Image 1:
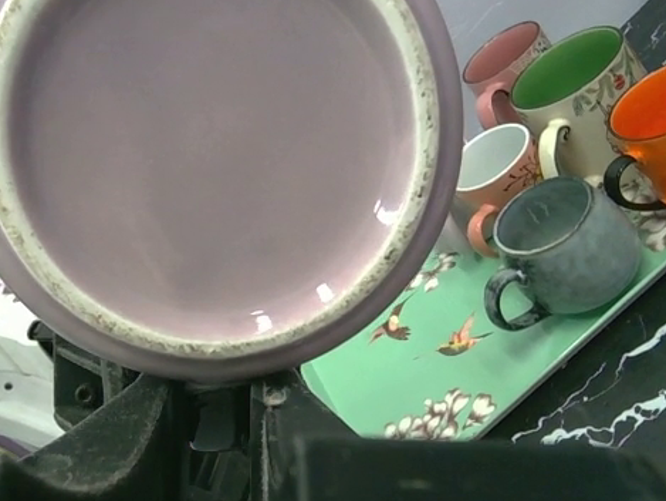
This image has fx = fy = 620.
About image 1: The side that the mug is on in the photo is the right.
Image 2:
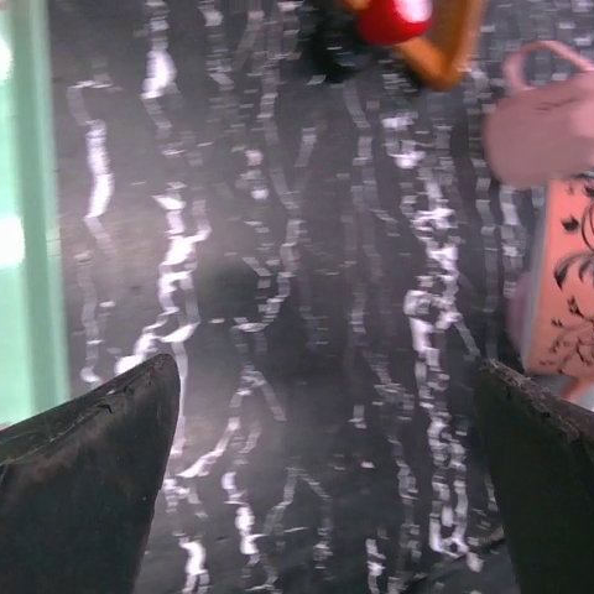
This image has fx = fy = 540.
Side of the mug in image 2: right.
